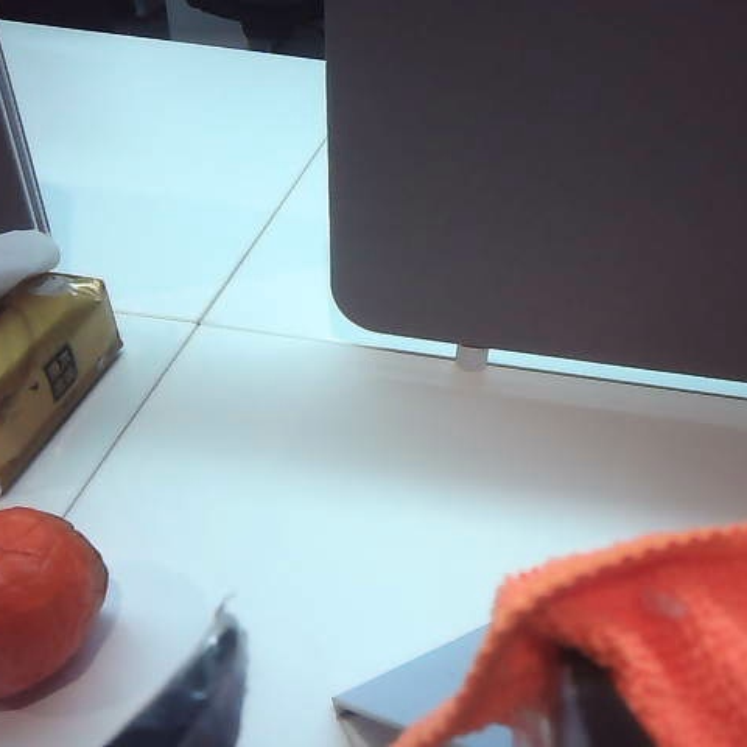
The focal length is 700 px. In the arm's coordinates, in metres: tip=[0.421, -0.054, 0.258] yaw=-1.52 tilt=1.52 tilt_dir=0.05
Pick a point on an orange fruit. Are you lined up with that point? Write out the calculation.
Orange fruit: at (31, 579)
Going straight down, the gripper lands: below the image
Error right in the image ≈ -0.144 m
Error up in the image ≈ 0.124 m
Image right, in the arm's axes = (cos(yaw), sin(yaw)) = (cos(-1.52), sin(-1.52)) = (0.051, -0.999)
Image up, in the arm's axes = (-sin(yaw), cos(yaw)) = (0.999, 0.051)
Move = error right · image right + error up · image up = -0.144 · (0.051, -0.999) + 0.124 · (0.999, 0.051) = (0.117, 0.150) m
Goal = tip + move = (0.421, -0.054) + (0.117, 0.150) = (0.538, 0.096) m
Length of the move = √(0.117² + 0.150²) = 0.190 m
Lined up (within 0.02 m)? 0.190 ≥ 0.02, so no
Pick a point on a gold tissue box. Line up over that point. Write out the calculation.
Gold tissue box: at (35, 350)
Going straight down, the gripper lands: below the image
Error right in the image ≈ -0.217 m
Error up in the image ≈ 0.273 m
Image right, in the arm's axes = (cos(yaw), sin(yaw)) = (cos(-1.52), sin(-1.52)) = (0.051, -0.999)
Image up, in the arm's axes = (-sin(yaw), cos(yaw)) = (0.999, 0.051)
Move = error right · image right + error up · image up = -0.217 · (0.051, -0.999) + 0.273 · (0.999, 0.051) = (0.262, 0.231) m
Goal = tip + move = (0.421, -0.054) + (0.262, 0.231) = (0.683, 0.177) m
Length of the move = √(0.262² + 0.231²) = 0.349 m
Lined up before moving (within 0.02 m)? 0.349 ≥ 0.02, so no
